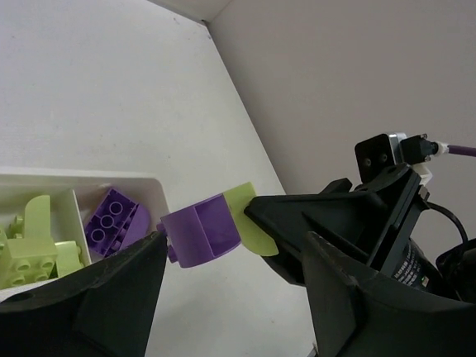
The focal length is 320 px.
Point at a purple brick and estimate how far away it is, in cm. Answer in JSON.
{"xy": [112, 221], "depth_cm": 32.7}
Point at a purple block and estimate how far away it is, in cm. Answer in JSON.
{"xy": [201, 235], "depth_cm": 17.4}
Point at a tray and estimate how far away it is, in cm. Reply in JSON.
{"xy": [107, 178], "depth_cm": 30.8}
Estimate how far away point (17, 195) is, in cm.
27.0
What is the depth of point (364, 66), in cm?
61.3
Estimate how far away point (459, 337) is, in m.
0.046
